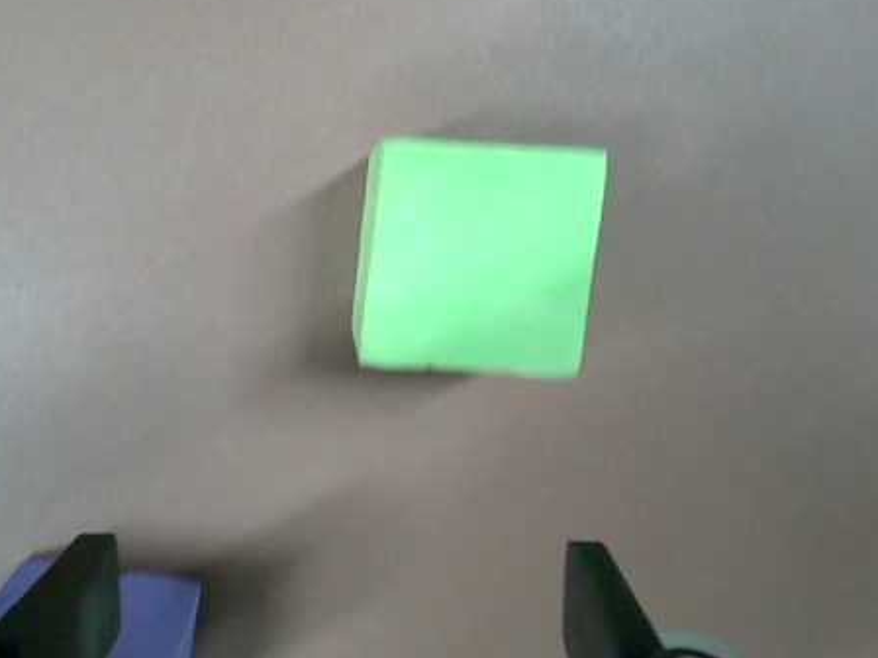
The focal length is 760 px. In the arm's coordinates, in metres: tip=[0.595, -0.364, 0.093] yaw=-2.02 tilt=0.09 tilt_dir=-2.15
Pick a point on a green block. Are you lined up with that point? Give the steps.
Green block: pixel (483, 259)
Where the gripper would land: (335, 446)
Gap right in the image ≈ 0.039 m
Gap up in the image ≈ 0.067 m
Image right, in the arm's axes = (cos(yaw), sin(yaw)) = (cos(-2.02), sin(-2.02)) = (-0.434, -0.901)
Image up, in the arm's axes = (-sin(yaw), cos(yaw)) = (0.901, -0.434)
Move = gap right · image right + gap up · image up = 0.039 · (-0.434, -0.901) + 0.067 · (0.901, -0.434) = (0.043, -0.064) m
New position = tip + move = (0.595, -0.364) + (0.043, -0.064) = (0.638, -0.428) m
Distance to move = √(0.043² + (-0.064)²) = 0.077 m
Lined up (within 0.02 m)? 0.077 ≥ 0.02, so no
